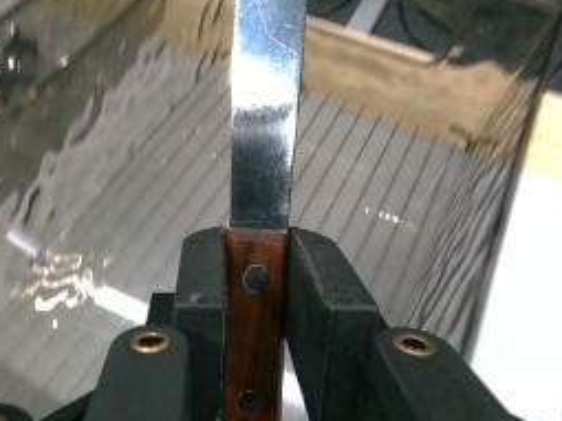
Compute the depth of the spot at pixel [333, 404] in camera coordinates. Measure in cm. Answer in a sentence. The depth of the spot at pixel [333, 404] is 7.4 cm.
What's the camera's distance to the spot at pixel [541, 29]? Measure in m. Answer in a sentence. Along the camera's viewing axis, the spot at pixel [541, 29] is 0.224 m out.
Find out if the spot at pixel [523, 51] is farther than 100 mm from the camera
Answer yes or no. yes
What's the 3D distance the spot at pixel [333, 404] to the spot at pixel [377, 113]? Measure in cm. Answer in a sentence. The spot at pixel [333, 404] and the spot at pixel [377, 113] are 22.1 cm apart.
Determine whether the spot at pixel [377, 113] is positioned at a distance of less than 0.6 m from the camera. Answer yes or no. yes
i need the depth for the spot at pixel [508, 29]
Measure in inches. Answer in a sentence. The camera is separated from the spot at pixel [508, 29] by 9.1 in.
